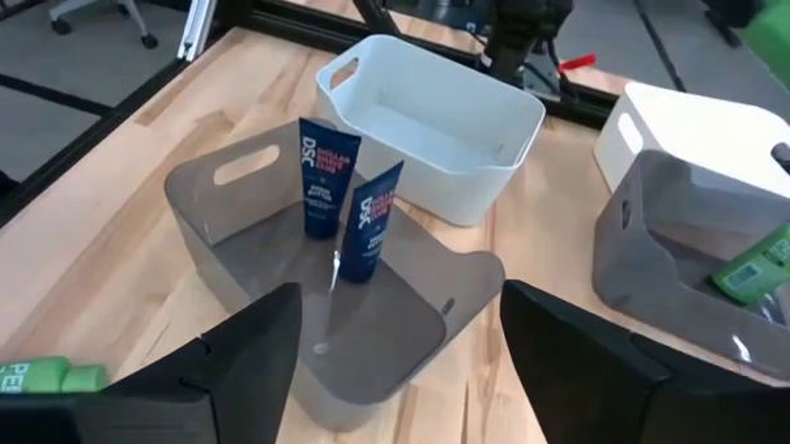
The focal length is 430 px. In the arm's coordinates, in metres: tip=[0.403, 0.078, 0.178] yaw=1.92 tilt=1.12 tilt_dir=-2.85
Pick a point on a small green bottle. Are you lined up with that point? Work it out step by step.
Small green bottle: pixel (751, 276)
Spot straight below the gripper: below the picture
Offset right in the picture ≈ 0.344 m
Offset up in the picture ≈ 0.164 m
Picture right, in the arm's axes = (cos(yaw), sin(yaw)) = (cos(1.92), sin(1.92)) = (-0.342, 0.940)
Picture up, in the arm's axes = (-sin(yaw), cos(yaw)) = (-0.940, -0.342)
Move = offset right · picture right + offset up · picture up = 0.344 · (-0.342, 0.940) + 0.164 · (-0.940, -0.342) = (-0.272, 0.267) m
Goal = tip + move = (0.403, 0.078) + (-0.272, 0.267) = (0.131, 0.345) m
Length of the move = √((-0.272)² + 0.267²) = 0.381 m
Lined up (within 0.02 m)? 0.381 ≥ 0.02, so no
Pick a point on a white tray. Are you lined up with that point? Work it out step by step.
White tray: pixel (438, 116)
Spot straight below the gripper: below the picture
Offset right in the picture ≈ 0.083 m
Offset up in the picture ≈ 0.356 m
Picture right, in the arm's axes = (cos(yaw), sin(yaw)) = (cos(1.92), sin(1.92)) = (-0.342, 0.940)
Picture up, in the arm's axes = (-sin(yaw), cos(yaw)) = (-0.940, -0.342)
Move = offset right · picture right + offset up · picture up = 0.083 · (-0.342, 0.940) + 0.356 · (-0.940, -0.342) = (-0.363, -0.044) m
Goal = tip + move = (0.403, 0.078) + (-0.363, -0.044) = (0.040, 0.034) m
Length of the move = √((-0.363)² + (-0.044)²) = 0.366 m
Lined up (within 0.02 m)? 0.366 ≥ 0.02, so no
